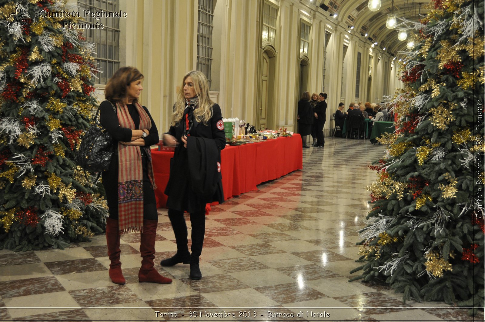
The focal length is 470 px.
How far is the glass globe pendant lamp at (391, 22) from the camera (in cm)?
1200.8
